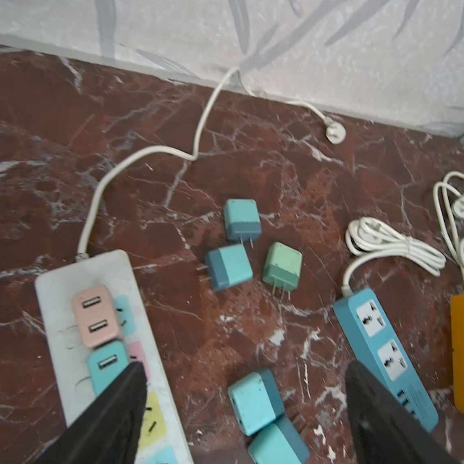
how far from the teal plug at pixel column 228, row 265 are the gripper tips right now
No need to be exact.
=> roughly 22 centimeters
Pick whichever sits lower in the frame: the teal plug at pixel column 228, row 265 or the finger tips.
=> the finger tips
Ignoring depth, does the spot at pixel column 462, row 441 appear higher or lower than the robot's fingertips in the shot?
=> lower
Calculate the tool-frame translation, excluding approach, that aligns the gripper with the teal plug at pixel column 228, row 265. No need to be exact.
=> left: 2 centimeters; down: 9 centimeters
